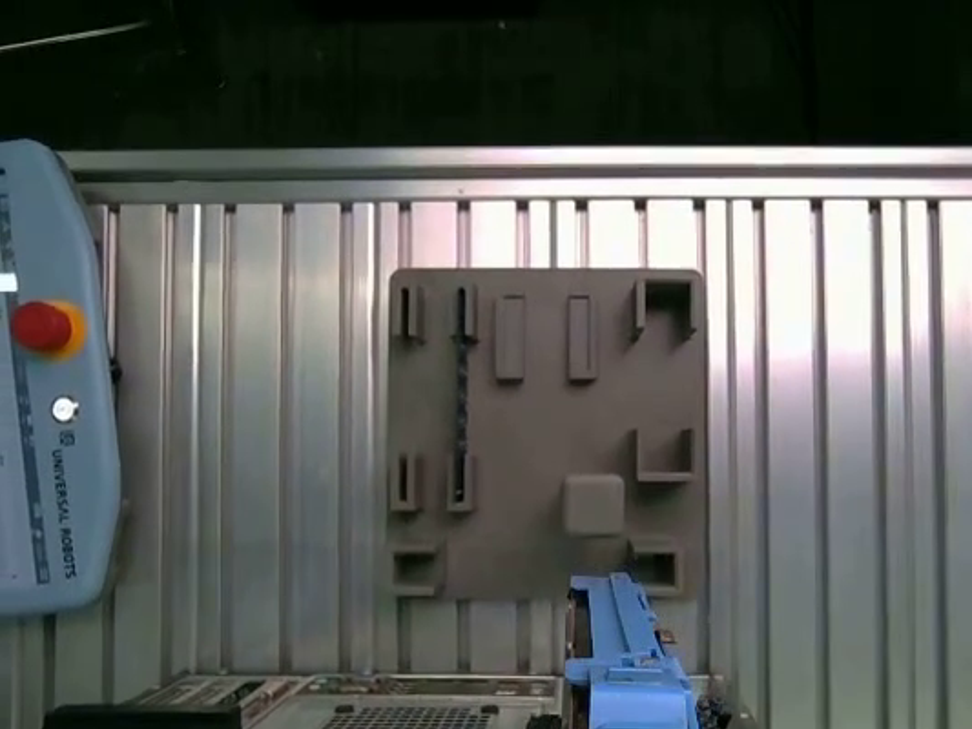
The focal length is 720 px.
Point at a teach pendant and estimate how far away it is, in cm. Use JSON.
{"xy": [53, 385], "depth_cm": 43.9}
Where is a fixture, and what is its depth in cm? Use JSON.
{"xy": [544, 440], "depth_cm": 47.0}
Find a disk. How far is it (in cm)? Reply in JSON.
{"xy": [626, 686], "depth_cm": 13.2}
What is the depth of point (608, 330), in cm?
47.2
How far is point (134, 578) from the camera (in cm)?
47.7
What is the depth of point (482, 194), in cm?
48.3
